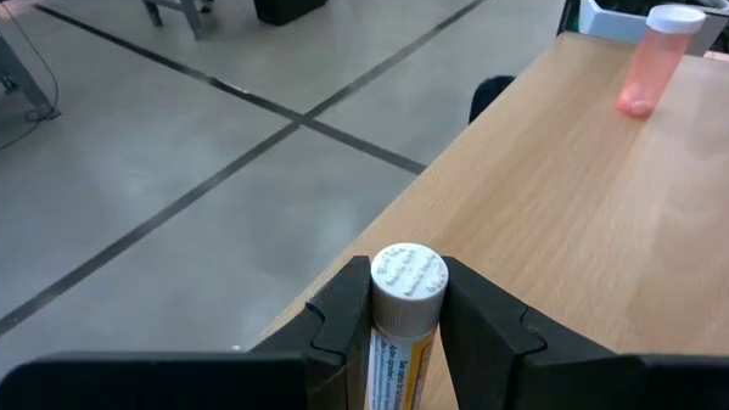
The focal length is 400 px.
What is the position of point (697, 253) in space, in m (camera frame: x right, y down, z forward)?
(0.152, 0.022, 0.173)

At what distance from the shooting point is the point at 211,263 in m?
1.462

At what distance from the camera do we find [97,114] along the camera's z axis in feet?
7.489

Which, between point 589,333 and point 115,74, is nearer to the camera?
point 589,333

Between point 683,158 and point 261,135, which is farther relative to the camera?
point 261,135

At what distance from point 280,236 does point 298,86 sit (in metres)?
1.163

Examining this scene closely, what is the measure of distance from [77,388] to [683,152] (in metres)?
0.285

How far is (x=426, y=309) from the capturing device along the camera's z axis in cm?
8.7

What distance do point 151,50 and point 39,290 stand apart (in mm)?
2032

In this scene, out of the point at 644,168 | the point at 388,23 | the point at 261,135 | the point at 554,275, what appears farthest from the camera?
the point at 388,23

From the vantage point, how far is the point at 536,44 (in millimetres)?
2544

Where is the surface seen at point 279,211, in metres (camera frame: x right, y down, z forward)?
(-0.347, 0.025, 1.624)

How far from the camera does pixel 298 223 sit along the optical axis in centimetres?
156.5

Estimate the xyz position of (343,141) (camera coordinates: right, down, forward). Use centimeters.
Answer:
(-10.0, -30.8, 193.0)

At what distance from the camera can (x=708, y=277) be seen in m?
0.164

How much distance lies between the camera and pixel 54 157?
2019 millimetres

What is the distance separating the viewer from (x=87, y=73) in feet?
8.667

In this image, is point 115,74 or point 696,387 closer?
point 696,387

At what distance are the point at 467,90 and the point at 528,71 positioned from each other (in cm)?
199.9

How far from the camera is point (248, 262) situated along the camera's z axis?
145.2 centimetres

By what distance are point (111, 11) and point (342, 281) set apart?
14.190 ft

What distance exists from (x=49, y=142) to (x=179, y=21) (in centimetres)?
161.0

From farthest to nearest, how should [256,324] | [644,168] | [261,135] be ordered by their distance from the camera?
[261,135]
[256,324]
[644,168]
